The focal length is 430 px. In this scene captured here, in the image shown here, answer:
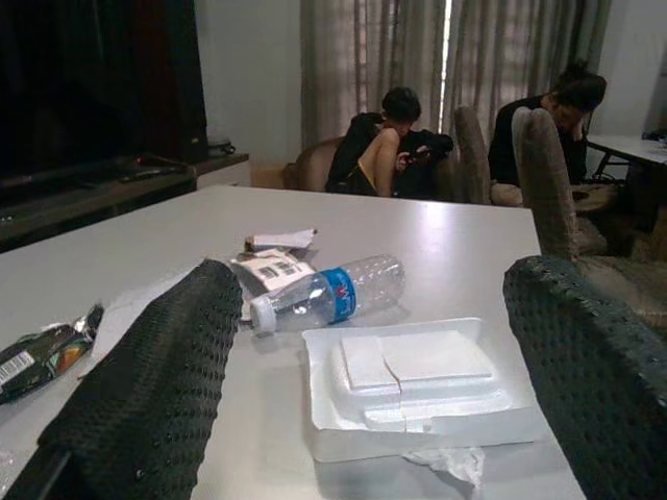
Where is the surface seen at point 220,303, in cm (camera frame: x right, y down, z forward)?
(-2.4, 1.1, 8.5)

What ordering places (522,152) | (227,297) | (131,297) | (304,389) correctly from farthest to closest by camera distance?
(522,152), (131,297), (304,389), (227,297)

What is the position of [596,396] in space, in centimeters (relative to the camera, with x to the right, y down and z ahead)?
(4.0, 2.3, 6.6)

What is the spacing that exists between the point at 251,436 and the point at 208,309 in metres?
0.229

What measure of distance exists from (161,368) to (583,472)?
7.1cm

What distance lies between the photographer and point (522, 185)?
3.533ft

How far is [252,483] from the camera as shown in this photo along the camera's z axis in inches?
9.57

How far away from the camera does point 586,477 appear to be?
7.0cm

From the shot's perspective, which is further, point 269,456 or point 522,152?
point 522,152

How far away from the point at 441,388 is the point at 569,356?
0.706 feet

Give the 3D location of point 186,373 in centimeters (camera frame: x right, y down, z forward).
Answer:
(-2.4, 2.0, 6.7)

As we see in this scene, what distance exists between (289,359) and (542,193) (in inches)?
34.60

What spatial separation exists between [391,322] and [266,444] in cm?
18.0

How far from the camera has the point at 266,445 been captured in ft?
0.882

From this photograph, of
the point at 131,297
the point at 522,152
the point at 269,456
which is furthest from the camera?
the point at 522,152

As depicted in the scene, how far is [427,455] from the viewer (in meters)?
0.258

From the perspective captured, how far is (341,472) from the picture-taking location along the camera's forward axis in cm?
25.0

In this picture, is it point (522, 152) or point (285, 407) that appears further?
point (522, 152)

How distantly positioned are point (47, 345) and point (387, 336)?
271 millimetres

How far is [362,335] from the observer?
33.3cm

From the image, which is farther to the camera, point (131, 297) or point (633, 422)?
point (131, 297)

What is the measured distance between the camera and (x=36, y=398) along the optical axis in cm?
30.9

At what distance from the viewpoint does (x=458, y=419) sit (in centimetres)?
25.9
